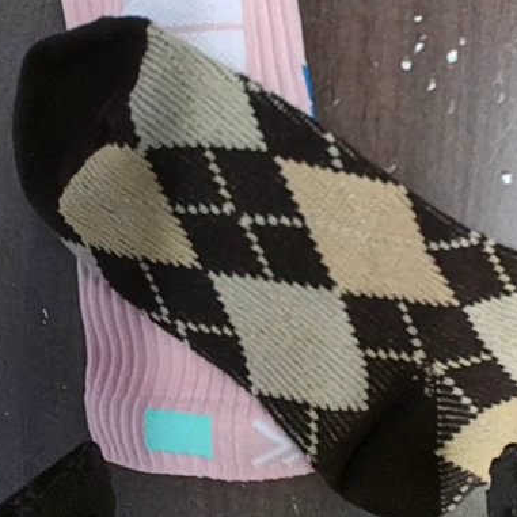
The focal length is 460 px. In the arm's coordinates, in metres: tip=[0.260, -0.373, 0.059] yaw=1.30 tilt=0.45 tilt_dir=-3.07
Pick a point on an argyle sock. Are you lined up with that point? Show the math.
Argyle sock: at (409, 345)
Where the gripper would land: (316, 428)
Offset right in the picture ≈ 0.025 m
Offset up in the picture ≈ 0.023 m
Picture right, in the arm's axes = (cos(yaw), sin(yaw)) = (cos(1.30), sin(1.30)) = (0.267, 0.964)
Picture up, in the arm's axes = (-sin(yaw), cos(yaw)) = (-0.964, 0.267)
Move = offset right × picture right + offset up × picture up = 0.025 × (0.267, 0.964) + 0.023 × (-0.964, 0.267) = (-0.015, 0.030) m
New position = tip + move = (0.260, -0.373) + (-0.015, 0.030) = (0.245, -0.343) m
Distance to move = √((-0.015)² + 0.030²) = 0.034 m
Lined up (within 0.02 m)? 0.034 ≥ 0.02, so no
